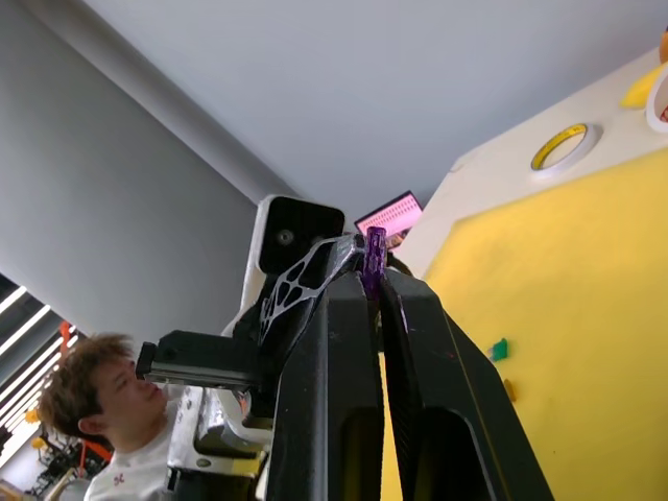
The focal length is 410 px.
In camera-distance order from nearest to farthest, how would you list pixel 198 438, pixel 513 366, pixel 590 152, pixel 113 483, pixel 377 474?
pixel 377 474, pixel 198 438, pixel 513 366, pixel 590 152, pixel 113 483

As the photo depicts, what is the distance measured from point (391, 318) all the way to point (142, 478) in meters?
0.858

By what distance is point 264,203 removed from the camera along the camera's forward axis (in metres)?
0.199

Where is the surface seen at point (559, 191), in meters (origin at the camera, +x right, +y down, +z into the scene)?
(0.262, -0.066, 0.470)

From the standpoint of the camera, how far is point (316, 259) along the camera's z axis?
0.421 feet

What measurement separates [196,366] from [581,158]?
1.825 ft

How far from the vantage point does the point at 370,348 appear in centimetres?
6.6

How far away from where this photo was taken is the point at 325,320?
0.234 ft

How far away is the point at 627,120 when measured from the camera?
1.628 ft

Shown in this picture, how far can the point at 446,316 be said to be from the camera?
0.074 m

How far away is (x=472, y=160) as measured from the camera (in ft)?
2.680

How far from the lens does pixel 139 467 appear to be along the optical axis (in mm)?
752

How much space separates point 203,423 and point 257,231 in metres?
0.122

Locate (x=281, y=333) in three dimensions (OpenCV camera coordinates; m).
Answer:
(-0.018, 0.029, 0.140)

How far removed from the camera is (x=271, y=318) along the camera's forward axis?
14.1cm

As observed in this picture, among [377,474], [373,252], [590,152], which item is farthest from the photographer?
[590,152]

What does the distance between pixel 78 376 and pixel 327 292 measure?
0.912 m

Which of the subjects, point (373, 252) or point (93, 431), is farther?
point (93, 431)

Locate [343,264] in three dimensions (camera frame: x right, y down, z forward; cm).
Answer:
(0.3, 0.4, 11.2)

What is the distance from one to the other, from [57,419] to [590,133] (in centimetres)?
104.4

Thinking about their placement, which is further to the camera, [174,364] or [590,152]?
[590,152]

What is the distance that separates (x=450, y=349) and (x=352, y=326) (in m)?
0.017

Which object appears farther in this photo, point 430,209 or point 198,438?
point 430,209
